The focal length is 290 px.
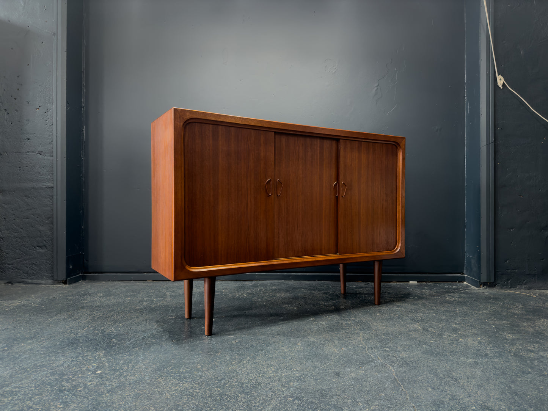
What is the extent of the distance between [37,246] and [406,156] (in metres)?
2.99

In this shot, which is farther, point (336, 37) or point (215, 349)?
point (336, 37)

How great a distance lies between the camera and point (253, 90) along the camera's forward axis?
2404 millimetres

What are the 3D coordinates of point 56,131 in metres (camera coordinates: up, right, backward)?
(0.56, -1.65, -2.24)

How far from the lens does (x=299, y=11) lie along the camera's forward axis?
2.40 m

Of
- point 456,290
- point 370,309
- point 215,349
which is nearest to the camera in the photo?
point 215,349

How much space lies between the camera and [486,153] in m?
2.21

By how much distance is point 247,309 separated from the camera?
1714 millimetres

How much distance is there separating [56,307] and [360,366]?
171 centimetres

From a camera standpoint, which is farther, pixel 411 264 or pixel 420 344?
pixel 411 264

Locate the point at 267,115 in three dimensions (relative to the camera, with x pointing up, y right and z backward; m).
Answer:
(0.74, -0.05, -2.41)

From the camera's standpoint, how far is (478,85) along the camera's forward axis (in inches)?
89.8

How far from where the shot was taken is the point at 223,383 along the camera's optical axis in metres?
0.98

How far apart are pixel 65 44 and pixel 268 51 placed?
1.56 meters

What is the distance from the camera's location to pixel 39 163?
2252 mm

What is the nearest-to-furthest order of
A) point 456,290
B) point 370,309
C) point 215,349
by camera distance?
point 215,349 → point 370,309 → point 456,290

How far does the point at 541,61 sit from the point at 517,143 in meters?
0.65

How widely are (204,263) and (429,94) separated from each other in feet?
7.40

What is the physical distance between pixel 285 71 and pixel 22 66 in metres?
2.04

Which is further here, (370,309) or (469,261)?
(469,261)

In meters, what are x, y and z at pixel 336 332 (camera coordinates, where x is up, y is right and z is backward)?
(-0.61, 0.30, -1.40)

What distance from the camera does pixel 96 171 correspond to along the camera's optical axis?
2387 mm

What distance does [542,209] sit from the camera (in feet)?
7.24
